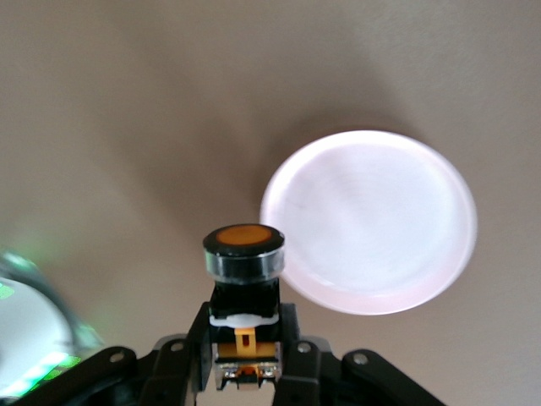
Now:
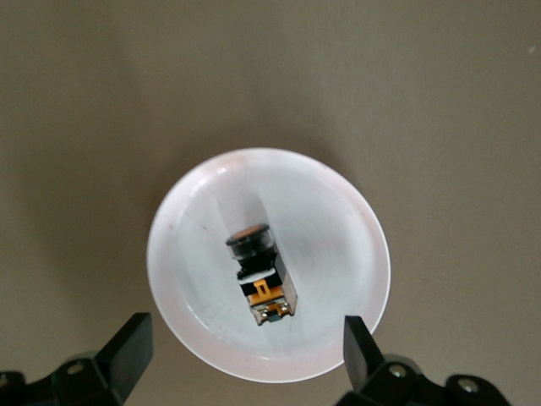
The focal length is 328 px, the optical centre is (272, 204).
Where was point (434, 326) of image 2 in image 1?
[523, 242]
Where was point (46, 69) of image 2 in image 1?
[146, 118]
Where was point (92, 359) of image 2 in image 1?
on the gripper
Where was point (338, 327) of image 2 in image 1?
[433, 261]
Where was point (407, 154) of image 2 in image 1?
[466, 99]
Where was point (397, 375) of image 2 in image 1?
on the gripper
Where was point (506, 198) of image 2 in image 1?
out of view
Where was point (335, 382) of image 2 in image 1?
[440, 305]
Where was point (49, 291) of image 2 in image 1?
[197, 279]
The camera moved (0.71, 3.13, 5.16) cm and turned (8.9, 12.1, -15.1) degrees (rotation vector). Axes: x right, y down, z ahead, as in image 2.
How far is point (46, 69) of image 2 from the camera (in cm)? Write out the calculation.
In image 1: (146, 118)
Lens distortion: small
Corrected for the turn = (146, 118) rotated by (-8.9, -12.1, 15.1) degrees = (89, 124)
Disparity in y = 124 - 69 = 55 px
Pixels from centre = 124 - 204 = -80 px
Depth = (focal length · move down - pixels from centre · move ahead) / disparity = (328 · 3.13 - (-80) · 5.16) / 55 = (1026.64 - (-412.8)) / 55 = 1439.44 / 55 = 26.2 cm
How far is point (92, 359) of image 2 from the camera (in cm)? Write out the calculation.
In image 1: it moves with the camera, so can't triangulate
Depth ≈ 11.2 cm
